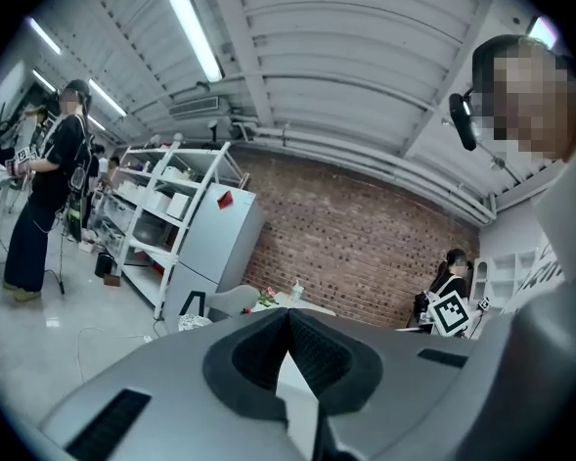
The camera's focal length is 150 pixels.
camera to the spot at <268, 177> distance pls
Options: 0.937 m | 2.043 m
2.043 m
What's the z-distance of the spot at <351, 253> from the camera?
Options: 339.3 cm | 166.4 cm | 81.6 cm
166.4 cm
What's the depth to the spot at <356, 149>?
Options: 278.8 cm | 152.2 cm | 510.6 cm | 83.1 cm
152.2 cm
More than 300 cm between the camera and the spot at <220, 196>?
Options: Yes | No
No
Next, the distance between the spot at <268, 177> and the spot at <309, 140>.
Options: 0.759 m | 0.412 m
0.759 m
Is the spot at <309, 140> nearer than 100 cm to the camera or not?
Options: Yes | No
No
